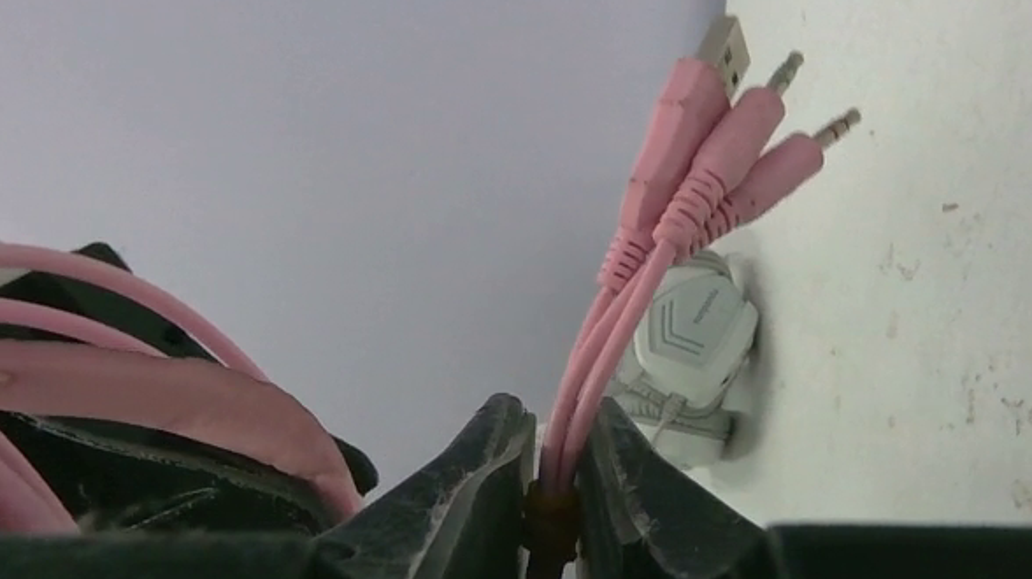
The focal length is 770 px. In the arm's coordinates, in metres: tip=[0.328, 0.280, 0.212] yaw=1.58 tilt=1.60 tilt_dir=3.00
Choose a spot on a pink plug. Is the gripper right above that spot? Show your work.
Pink plug: at (783, 171)
Spot straight below the gripper: right of the picture
Gap right in the picture ~ 0.051 m (measured in the arm's xy plane; from this camera angle, the point appears left of the landing spot)
Gap up in the picture ~ 0.018 m
Picture right, in the arm's axes = (cos(yaw), sin(yaw)) = (cos(1.58), sin(1.58)) = (-0.009, 1.000)
Picture up, in the arm's axes = (-sin(yaw), cos(yaw)) = (-1.000, -0.009)
Move = gap right * picture right + gap up * picture up = 0.051 * (-0.009, 1.000) + 0.018 * (-1.000, -0.009) = (-0.018, 0.051) m
Target = tip + move = (0.328, 0.280) + (-0.018, 0.051) = (0.310, 0.331) m
Distance to move = sqrt((-0.018)**2 + 0.051**2) = 0.054 m
Lined up (within 0.02 m)? 0.054 >= 0.02, so no
